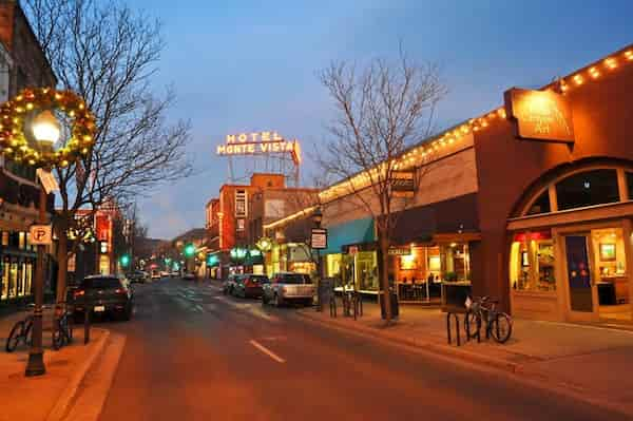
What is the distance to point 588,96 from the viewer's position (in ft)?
45.7

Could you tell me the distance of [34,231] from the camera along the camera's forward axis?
9.69m

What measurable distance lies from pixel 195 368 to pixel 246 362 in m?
1.07

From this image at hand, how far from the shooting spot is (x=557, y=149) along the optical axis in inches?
586

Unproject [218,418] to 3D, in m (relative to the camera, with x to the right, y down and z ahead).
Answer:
(-1.27, 2.71, 6.71)

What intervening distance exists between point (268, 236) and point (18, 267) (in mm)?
28320

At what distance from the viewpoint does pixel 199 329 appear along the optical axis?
1634 centimetres

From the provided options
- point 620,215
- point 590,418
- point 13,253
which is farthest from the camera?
point 13,253

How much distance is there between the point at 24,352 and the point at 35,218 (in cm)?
1296

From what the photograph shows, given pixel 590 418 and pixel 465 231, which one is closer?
pixel 590 418

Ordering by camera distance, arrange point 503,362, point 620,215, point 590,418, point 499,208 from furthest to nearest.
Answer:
point 499,208 → point 620,215 → point 503,362 → point 590,418

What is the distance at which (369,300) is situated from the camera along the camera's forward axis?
87.4 ft

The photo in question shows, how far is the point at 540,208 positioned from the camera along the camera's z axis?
1576 centimetres

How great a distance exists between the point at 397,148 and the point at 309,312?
803cm

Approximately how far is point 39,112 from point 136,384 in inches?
238

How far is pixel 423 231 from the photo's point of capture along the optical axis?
831 inches

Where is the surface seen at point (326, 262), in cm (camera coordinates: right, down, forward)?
(65, 333, 3316)

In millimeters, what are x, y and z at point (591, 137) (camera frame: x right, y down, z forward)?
(7396, -1959, 13844)

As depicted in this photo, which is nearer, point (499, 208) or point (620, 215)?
point (620, 215)

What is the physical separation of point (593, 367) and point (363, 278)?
1840cm

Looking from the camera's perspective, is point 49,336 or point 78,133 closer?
point 78,133

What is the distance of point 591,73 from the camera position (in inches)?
546

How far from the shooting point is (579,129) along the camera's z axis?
14.2 meters
